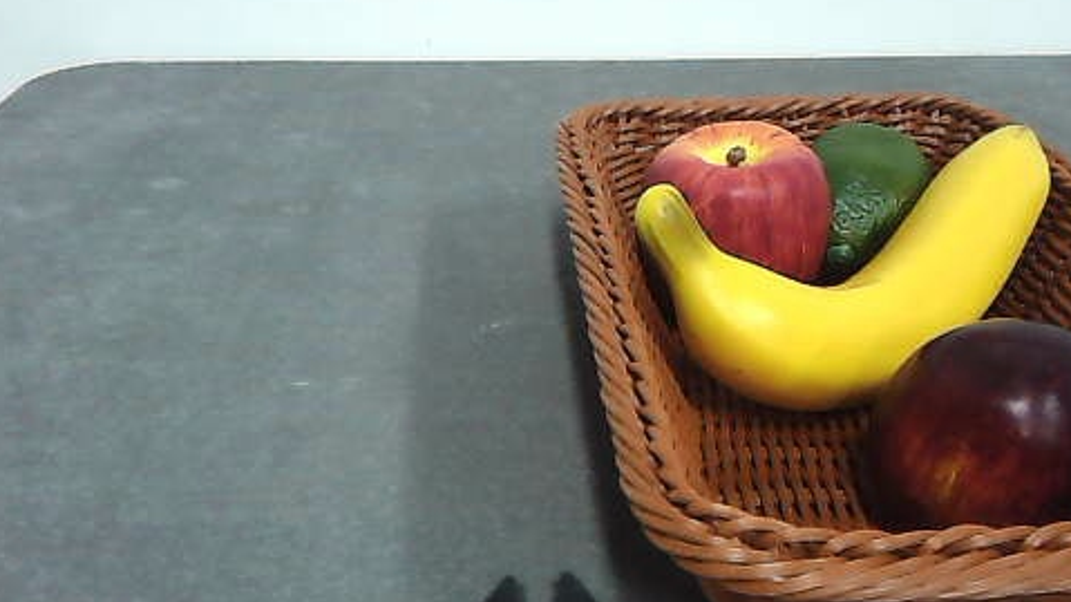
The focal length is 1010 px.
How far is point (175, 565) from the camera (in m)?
0.290
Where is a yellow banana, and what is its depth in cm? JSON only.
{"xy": [794, 343], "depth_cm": 30.4}
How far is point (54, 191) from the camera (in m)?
0.505
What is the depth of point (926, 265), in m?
0.338
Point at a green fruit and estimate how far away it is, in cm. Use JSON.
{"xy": [877, 171], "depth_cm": 38.8}
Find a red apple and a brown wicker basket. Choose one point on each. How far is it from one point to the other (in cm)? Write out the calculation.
Red apple: pixel (754, 186), depth ≈ 34.3 cm
Brown wicker basket: pixel (738, 484), depth ≈ 30.8 cm
Offset in the image plane ≈ 9.7 cm
Depth offset = 34.3 - 30.8 = 3.5 cm
Distance = √(offset in the image plane² + depth offset²) = √(9.7² + 3.5²) = 10.3 cm
